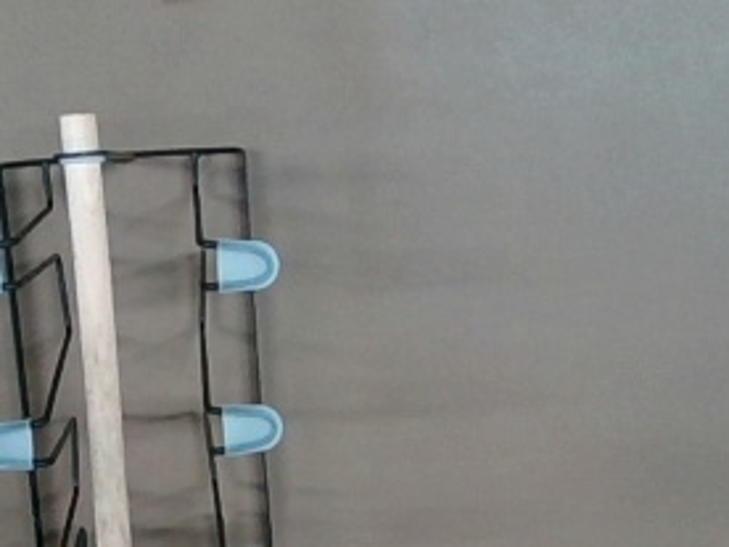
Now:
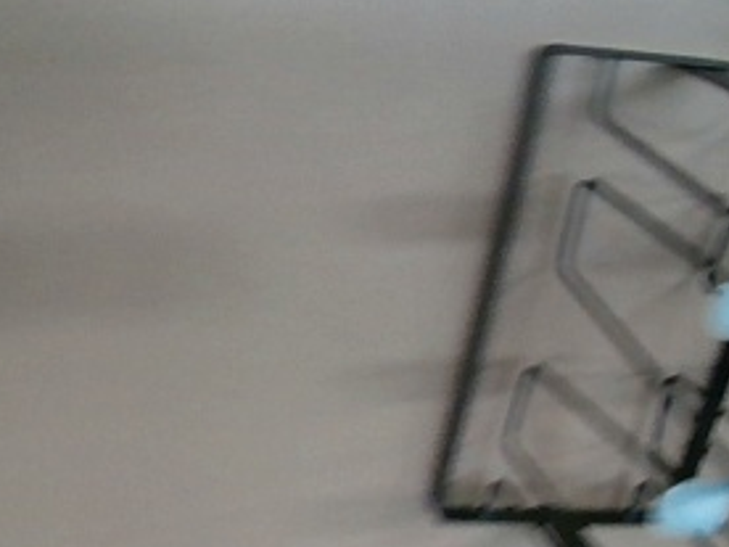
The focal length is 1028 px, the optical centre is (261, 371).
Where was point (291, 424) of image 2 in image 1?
out of view
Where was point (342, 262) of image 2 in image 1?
out of view
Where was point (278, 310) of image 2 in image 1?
out of view
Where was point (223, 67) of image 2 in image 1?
out of view
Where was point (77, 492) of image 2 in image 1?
out of view
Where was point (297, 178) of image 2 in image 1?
out of view
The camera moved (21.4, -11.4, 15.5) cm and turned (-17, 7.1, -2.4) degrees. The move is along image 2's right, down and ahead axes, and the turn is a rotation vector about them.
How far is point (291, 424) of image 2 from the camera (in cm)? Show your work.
Same point in image 1: out of view, so can't triangulate
Depth by eye ≈ 47.3 cm
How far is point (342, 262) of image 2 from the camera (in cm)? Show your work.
Same point in image 1: out of view, so can't triangulate
Depth by eye ≈ 43.6 cm
